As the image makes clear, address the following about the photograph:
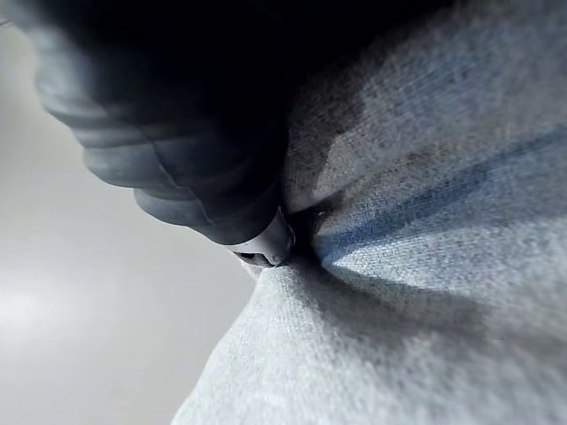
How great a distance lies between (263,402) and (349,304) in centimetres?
3.5

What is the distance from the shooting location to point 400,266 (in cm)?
7.1

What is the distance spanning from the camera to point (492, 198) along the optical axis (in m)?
0.062

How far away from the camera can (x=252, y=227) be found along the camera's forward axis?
76mm

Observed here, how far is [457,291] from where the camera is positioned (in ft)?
0.203

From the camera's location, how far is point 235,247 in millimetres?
82

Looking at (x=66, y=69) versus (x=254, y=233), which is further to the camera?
(x=254, y=233)

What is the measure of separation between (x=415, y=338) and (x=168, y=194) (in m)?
0.066

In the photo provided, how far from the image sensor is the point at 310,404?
62 millimetres

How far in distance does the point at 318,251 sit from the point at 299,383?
0.038m

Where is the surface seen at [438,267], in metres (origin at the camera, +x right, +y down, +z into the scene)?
(0.040, 0.011, 0.066)

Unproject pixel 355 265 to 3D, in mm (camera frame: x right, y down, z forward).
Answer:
(23, 12, 78)

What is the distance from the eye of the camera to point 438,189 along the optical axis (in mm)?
67

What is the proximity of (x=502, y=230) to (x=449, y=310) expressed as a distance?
0.071 ft

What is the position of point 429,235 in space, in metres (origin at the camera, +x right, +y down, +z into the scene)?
(0.039, 0.003, 0.068)

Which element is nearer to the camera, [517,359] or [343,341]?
[517,359]

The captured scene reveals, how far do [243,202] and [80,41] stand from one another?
0.042 meters

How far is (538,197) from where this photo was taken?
5.6cm

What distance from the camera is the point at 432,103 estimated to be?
0.190 feet
